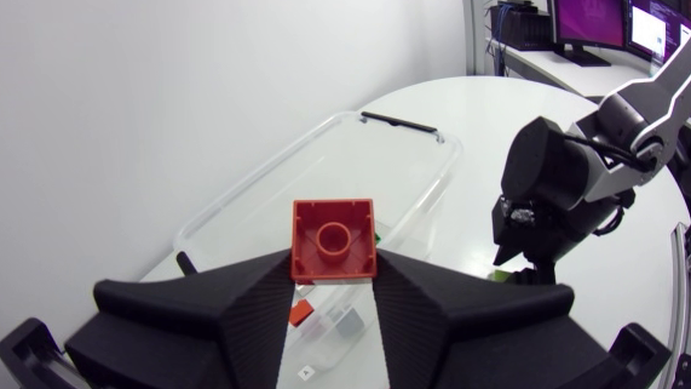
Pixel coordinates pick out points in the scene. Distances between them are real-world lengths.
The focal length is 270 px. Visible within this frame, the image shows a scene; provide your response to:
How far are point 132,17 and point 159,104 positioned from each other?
0.173 m

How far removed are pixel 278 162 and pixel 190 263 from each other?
0.519 feet

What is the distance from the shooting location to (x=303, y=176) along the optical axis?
348mm

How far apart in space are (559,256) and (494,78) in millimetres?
795

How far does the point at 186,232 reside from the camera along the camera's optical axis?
0.250 metres

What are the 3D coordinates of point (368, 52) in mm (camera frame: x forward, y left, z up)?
(731, -71, 416)

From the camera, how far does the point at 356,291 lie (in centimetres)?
18.3

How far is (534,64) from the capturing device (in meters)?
0.858

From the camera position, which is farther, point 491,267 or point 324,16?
point 324,16

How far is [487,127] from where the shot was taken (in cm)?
58.0

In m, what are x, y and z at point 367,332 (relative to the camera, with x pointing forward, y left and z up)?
(0.313, -0.029, -0.173)

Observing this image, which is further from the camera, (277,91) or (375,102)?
(375,102)

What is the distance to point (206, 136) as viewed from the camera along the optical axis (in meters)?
0.479

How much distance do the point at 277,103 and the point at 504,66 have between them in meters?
1.233

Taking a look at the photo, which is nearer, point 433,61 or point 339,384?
point 339,384

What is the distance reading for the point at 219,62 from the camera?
44.2 centimetres

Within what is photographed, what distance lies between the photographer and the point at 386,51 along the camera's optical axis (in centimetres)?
78.5

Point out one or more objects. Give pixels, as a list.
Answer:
- red brick (334, 239)
